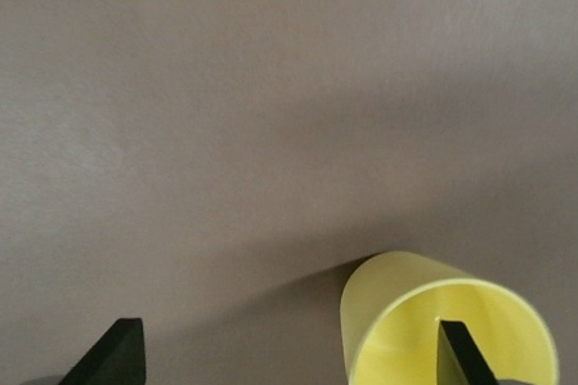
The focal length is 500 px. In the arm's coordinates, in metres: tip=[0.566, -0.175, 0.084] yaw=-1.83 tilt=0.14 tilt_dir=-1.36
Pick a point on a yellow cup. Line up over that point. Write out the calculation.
Yellow cup: pixel (397, 298)
Spot straight below the gripper: (281, 282)
Gap right in the image ≈ 0.037 m
Gap up in the image ≈ 0.014 m (as if seen from straight overhead; perspective puts the point's pixel below the landing spot)
Image right, in the arm's axes = (cos(yaw), sin(yaw)) = (cos(-1.83), sin(-1.83)) = (-0.256, -0.967)
Image up, in the arm's axes = (-sin(yaw), cos(yaw)) = (0.967, -0.256)
Move = gap right · image right + gap up · image up = 0.037 · (-0.256, -0.967) + 0.014 · (0.967, -0.256) = (0.004, -0.039) m
Goal = tip + move = (0.566, -0.175) + (0.004, -0.039) = (0.570, -0.214) m
Distance to move = √(0.004² + (-0.039)²) = 0.039 m
Lined up to begin with (within 0.02 m)? 0.039 ≥ 0.02, so no
